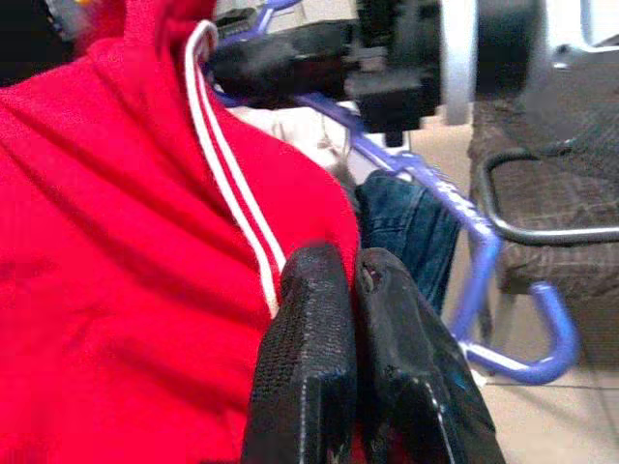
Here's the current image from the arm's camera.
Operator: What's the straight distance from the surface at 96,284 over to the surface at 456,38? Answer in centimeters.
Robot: That's roughly 16.1 cm.
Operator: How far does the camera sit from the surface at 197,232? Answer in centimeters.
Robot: Maybe 12.8 cm.
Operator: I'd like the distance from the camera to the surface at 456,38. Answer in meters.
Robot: 0.147 m.
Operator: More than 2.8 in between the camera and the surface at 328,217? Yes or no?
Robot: yes
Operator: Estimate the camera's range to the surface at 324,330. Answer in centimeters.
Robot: The camera is 6.3 cm from the surface at 324,330.
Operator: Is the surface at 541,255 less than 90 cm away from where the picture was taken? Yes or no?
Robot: yes
